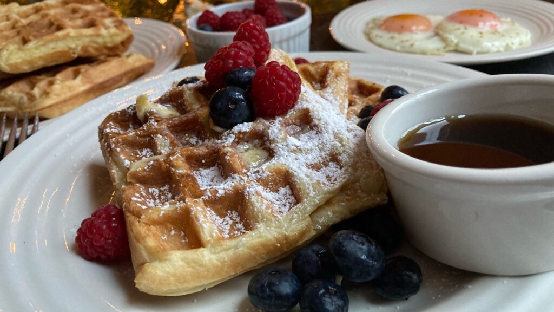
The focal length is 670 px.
### Hey, how wide's the raspberry near (275, 89) in inches?
0.8 in

### which of the crispy waffle crust near (232, 183) and the fried egg near (482, 32) does the camera see from farther away
the fried egg

### how long the pat of butter near (155, 107) in real life
Measure in inches.
0.7 in

### How much jaw opening does the blueberry near (356, 255) require in inches?
0.6 in

